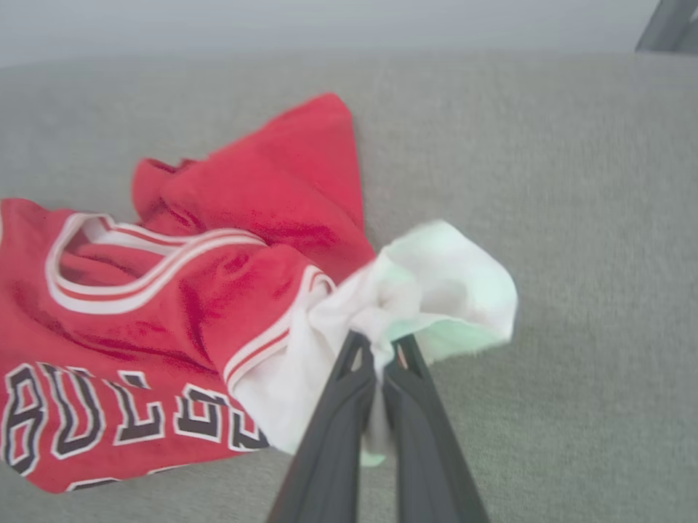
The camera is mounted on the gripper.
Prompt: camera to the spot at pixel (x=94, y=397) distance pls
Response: 20.1 cm

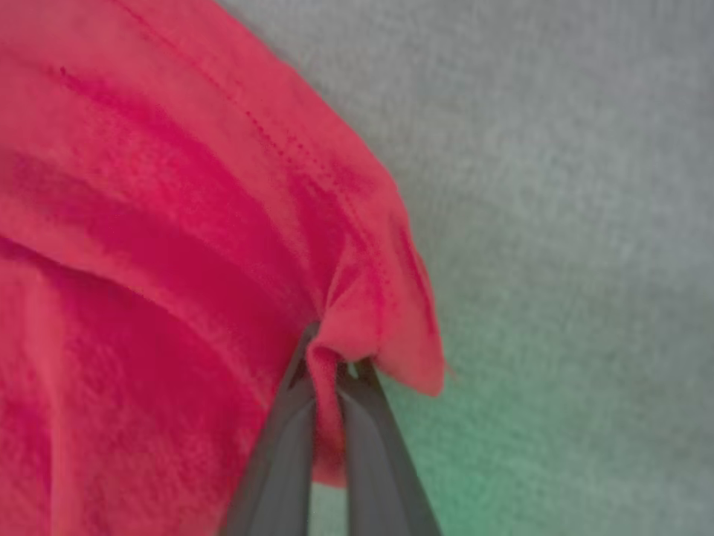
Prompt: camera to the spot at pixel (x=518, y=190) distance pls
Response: 11.7 cm

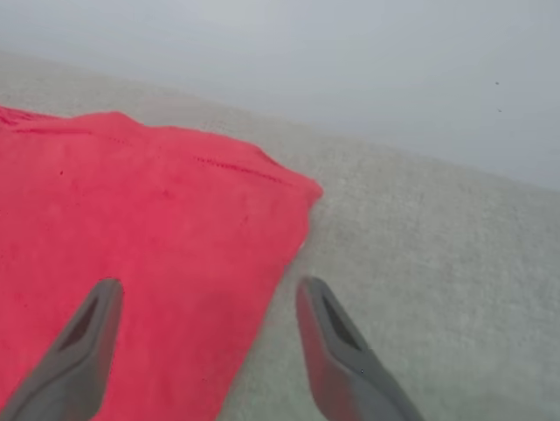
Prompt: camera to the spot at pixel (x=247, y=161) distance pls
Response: 25.0 cm

